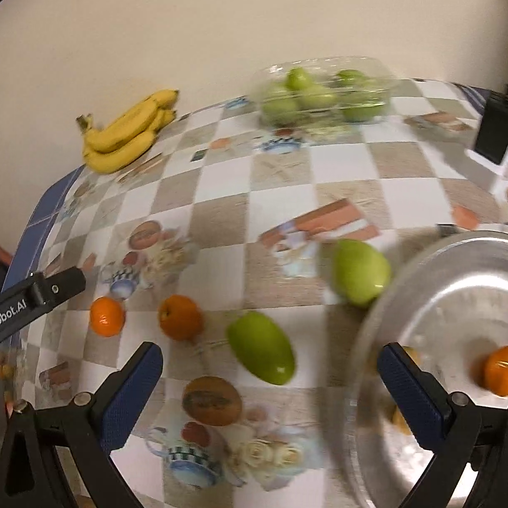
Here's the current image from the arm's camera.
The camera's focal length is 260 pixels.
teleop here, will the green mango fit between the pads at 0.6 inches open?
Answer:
nope
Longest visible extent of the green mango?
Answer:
about 2.1 inches
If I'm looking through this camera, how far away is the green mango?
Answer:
about 6.0 inches
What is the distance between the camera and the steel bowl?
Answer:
about 6.2 inches
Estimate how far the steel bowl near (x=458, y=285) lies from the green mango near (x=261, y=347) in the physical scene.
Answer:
about 6.1 inches
